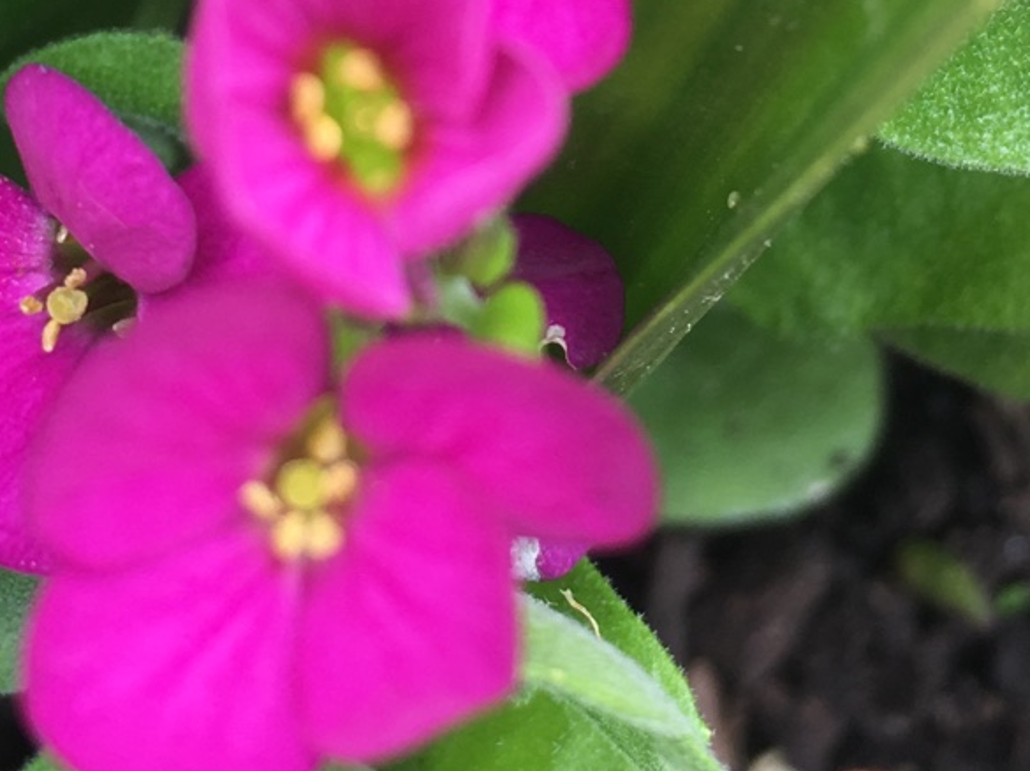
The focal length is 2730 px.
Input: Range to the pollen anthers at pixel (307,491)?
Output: That's 3.1 in.
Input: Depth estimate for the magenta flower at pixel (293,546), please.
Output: It's about 3.1 in away.
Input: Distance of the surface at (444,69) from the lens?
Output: The camera is 2.9 in from the surface at (444,69).
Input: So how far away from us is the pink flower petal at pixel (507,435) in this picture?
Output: The pink flower petal at pixel (507,435) sits about 2.9 in away.
